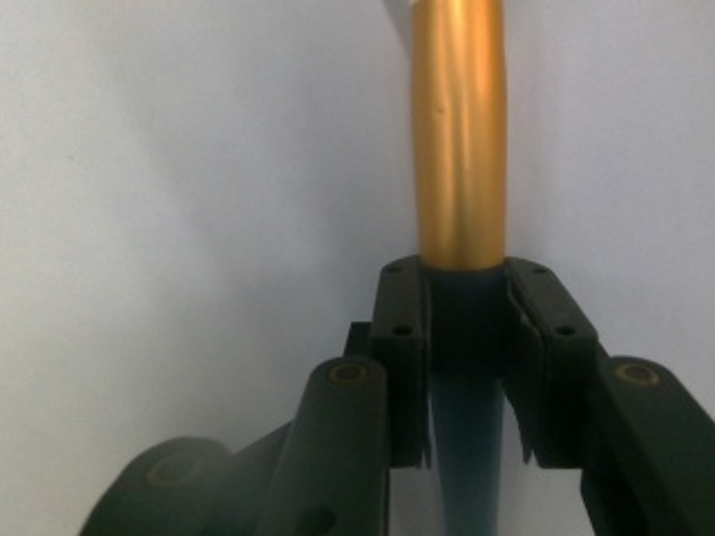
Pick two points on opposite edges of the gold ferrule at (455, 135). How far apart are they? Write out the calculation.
True size ~ 1.4 cm
Opposite edges: (414, 135), (506, 135)
Size in pixels = 506 - 414 = 92 px
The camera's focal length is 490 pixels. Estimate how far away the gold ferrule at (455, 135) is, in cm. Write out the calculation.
Distance from the camera = focal length * true size / size in pixels = 490 * 1.4 / 92 = 7.5 cm
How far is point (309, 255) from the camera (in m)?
0.106
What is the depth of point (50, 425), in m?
0.116
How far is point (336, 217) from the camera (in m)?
0.104
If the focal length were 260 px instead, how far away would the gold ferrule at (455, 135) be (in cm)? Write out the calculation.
Distance from the camera = focal length * true size / size in pixels = 260 * 1.4 / 92 = 4.0 cm
